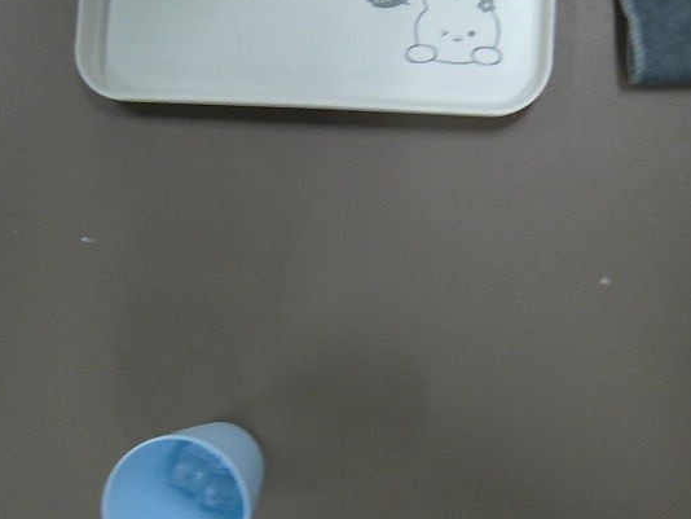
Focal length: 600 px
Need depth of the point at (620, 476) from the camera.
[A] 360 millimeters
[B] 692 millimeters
A
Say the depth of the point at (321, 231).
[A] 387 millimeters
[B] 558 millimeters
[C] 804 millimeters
A
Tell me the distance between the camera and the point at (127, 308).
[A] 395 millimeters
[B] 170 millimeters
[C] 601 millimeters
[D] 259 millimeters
A
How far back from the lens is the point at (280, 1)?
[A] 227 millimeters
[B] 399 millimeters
B
